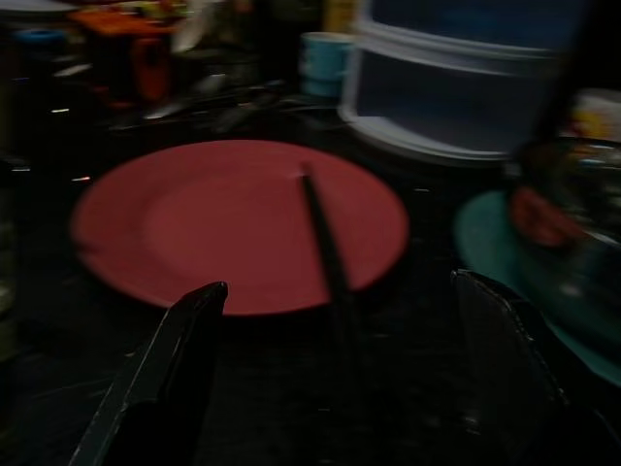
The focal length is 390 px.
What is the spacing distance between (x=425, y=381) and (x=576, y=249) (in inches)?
3.61

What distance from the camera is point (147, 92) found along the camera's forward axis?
0.445m

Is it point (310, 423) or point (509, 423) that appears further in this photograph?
point (310, 423)

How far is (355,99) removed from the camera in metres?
0.452

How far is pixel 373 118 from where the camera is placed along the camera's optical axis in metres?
0.436

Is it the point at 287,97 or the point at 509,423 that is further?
the point at 287,97

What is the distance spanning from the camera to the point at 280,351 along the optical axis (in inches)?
6.89

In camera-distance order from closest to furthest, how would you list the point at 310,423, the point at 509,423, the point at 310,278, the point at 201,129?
1. the point at 509,423
2. the point at 310,423
3. the point at 310,278
4. the point at 201,129

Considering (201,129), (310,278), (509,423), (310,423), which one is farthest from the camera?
(201,129)

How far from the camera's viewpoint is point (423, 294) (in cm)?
21.7

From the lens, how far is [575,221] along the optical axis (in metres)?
0.179

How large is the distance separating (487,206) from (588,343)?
13.8 cm

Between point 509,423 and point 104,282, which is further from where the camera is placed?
point 104,282

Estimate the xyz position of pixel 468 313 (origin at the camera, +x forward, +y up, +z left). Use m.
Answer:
(0.099, -0.023, -0.040)

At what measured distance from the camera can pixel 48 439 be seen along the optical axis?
0.451 ft

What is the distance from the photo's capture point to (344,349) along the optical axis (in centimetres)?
17.8

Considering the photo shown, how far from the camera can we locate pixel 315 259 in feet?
0.758

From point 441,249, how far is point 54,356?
22.1 cm

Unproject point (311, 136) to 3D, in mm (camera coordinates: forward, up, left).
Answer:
(418, 93, 0)

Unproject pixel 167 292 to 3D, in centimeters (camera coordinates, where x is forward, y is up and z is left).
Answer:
(19.0, -3.4, 7.1)

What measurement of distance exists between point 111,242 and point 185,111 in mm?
252

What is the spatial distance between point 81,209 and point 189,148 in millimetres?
108

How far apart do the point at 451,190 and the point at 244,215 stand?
0.190 meters
